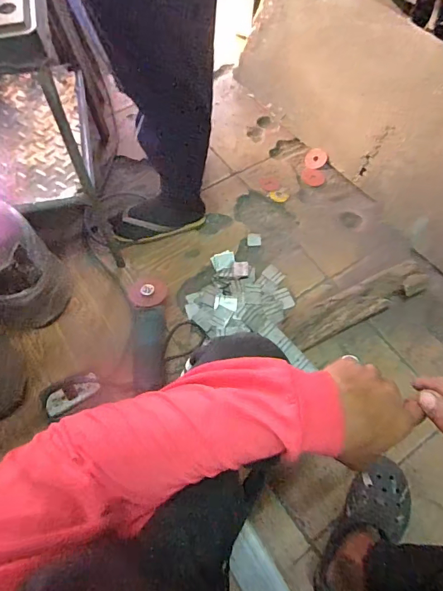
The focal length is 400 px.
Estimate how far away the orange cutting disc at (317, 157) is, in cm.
118.9
